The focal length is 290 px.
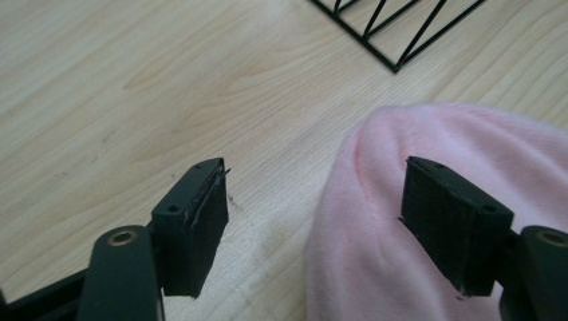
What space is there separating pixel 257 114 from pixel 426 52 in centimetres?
12.4

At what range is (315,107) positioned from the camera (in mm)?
192

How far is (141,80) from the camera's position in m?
0.21

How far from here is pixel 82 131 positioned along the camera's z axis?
0.20m

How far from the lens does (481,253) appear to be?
0.230 ft

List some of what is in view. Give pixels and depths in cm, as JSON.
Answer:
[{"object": "pink beanie", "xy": [374, 232], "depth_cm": 16.3}]

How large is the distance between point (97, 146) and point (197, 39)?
0.344ft

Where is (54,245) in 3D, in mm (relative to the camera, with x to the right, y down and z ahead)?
(-138, 52, 174)

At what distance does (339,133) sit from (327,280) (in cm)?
8.8

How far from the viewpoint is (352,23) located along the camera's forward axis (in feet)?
0.70

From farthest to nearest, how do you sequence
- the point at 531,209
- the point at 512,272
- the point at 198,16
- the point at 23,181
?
the point at 198,16, the point at 23,181, the point at 531,209, the point at 512,272

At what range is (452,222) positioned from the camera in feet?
0.25

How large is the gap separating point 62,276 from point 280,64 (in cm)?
18.9

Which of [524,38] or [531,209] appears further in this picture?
[524,38]

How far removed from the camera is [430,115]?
18.4 centimetres

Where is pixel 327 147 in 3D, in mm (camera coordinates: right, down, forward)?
(28, -8, 182)

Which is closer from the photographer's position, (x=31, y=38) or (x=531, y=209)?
(x=531, y=209)

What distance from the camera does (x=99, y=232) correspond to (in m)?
0.17
